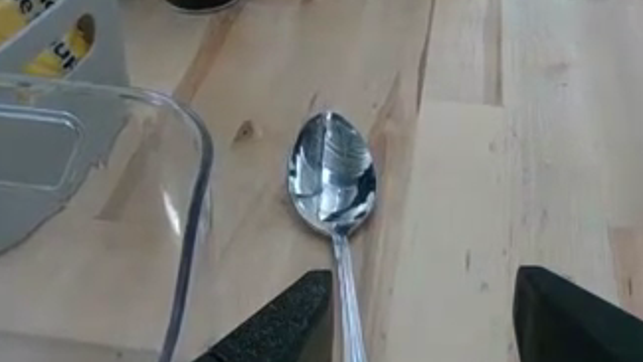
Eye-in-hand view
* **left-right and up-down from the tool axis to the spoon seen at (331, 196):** 0.026 meters to the left, then 0.041 meters down
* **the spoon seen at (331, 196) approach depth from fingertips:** 0.152 meters
